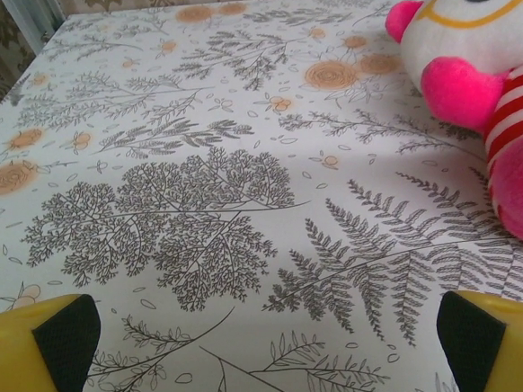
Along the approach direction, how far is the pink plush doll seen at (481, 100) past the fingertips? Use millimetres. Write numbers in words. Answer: one hundred millimetres
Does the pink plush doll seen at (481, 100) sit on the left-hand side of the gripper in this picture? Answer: no
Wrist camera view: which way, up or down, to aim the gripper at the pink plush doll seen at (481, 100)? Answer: up
